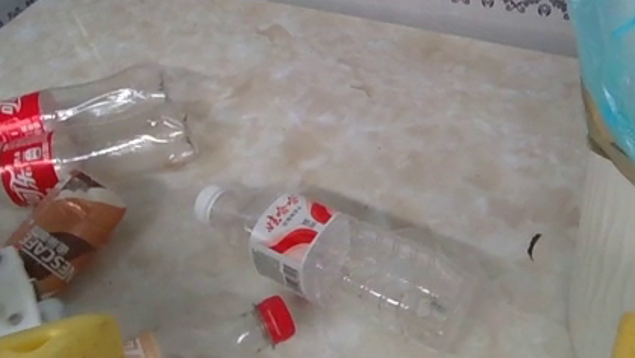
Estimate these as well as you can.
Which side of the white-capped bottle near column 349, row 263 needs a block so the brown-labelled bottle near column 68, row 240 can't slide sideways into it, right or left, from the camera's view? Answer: left
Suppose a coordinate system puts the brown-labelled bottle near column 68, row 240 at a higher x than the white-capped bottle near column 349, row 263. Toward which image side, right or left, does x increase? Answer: left
